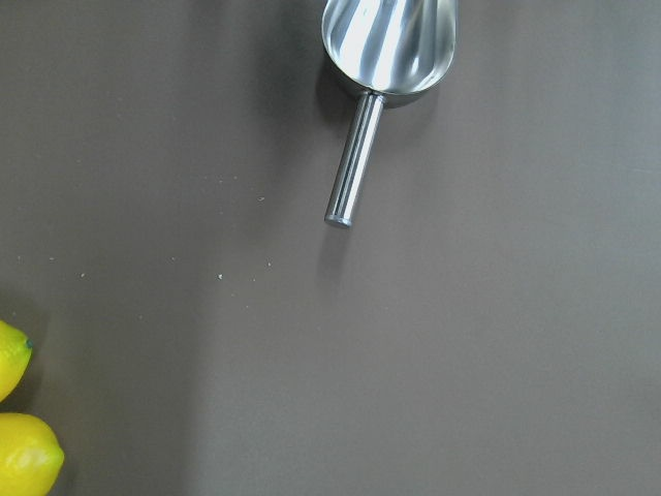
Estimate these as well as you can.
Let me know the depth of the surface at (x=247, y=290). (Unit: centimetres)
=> 35.8 cm.
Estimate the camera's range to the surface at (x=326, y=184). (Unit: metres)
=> 0.367 m.
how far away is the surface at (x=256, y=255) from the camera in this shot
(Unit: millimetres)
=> 360 mm.
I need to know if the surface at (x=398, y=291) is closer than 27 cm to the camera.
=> Nope.
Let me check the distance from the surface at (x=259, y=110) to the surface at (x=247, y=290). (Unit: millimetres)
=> 137 mm.
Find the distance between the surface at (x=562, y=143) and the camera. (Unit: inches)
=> 15.3 in.
